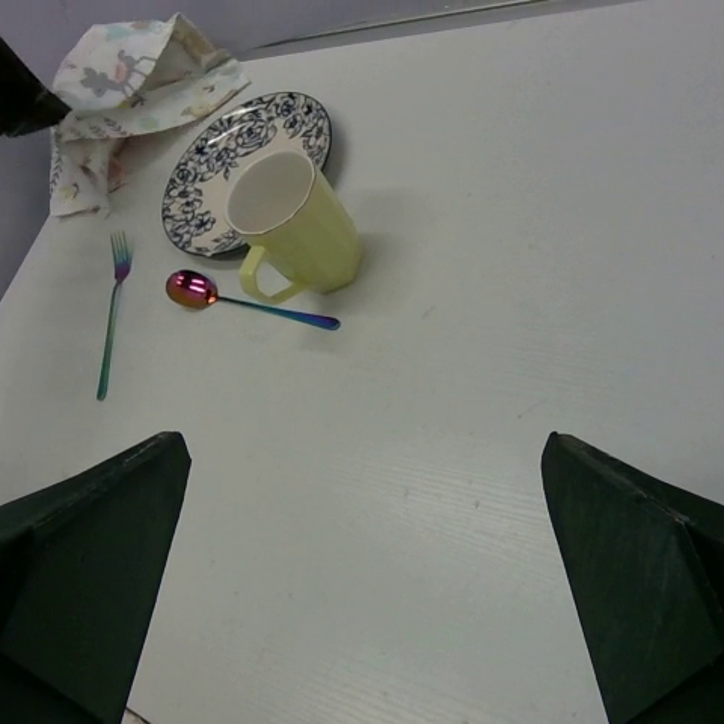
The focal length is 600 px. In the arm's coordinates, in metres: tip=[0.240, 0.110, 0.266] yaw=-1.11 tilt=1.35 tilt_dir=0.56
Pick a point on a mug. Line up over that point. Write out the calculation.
Mug: pixel (291, 227)
Where the gripper would land: (547, 574)
Error right in the image ≈ -0.134 m
Error up in the image ≈ 0.242 m
Image right, in the arm's axes = (cos(yaw), sin(yaw)) = (cos(-1.11), sin(-1.11)) = (0.445, -0.896)
Image up, in the arm's axes = (-sin(yaw), cos(yaw)) = (0.896, 0.445)
Move = error right × image right + error up × image up = -0.134 × (0.445, -0.896) + 0.242 × (0.896, 0.445) = (0.157, 0.228) m
Goal = tip + move = (0.240, 0.110) + (0.157, 0.228) = (0.397, 0.338) m
Distance to move = √(0.157² + 0.228²) = 0.277 m
Lined up before the move (within 0.02 m)? 0.277 ≥ 0.02, so no
